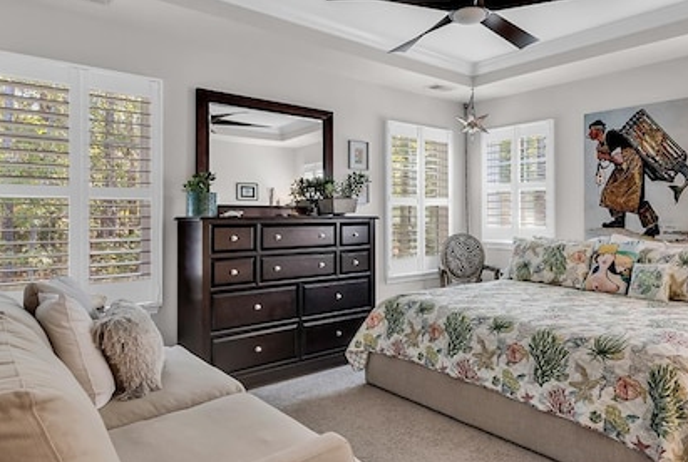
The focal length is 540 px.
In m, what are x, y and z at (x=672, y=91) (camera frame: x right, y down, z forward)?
(2.73, -1.16, 4.16)

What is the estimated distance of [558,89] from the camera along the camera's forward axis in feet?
16.5

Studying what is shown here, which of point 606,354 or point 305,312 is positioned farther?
point 305,312

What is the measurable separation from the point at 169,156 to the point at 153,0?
110 centimetres

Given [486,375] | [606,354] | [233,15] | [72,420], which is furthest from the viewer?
[233,15]

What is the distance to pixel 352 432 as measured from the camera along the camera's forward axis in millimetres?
3170

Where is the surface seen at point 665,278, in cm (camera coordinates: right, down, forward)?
(217, 32, 346)

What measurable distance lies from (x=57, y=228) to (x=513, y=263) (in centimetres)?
337

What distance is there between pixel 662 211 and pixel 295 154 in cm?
313

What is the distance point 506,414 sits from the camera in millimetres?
2934

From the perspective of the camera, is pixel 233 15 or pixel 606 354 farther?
pixel 233 15

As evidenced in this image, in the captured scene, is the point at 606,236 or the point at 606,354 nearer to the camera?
the point at 606,354

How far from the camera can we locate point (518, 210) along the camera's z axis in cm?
544

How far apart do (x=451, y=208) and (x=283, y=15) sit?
286cm

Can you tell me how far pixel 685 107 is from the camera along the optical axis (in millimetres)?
4065

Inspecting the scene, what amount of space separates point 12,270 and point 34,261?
115 millimetres

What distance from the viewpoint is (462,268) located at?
17.7ft

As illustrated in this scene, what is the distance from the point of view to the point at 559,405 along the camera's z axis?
8.55 ft

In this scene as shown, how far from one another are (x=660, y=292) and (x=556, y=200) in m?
1.78

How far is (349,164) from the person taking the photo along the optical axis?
500 centimetres

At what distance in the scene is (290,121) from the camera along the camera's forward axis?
15.1 ft

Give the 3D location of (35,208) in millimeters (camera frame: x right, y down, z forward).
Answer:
(-1861, -149, 3493)

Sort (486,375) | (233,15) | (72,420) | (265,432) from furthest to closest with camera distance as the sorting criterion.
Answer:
1. (233,15)
2. (486,375)
3. (265,432)
4. (72,420)
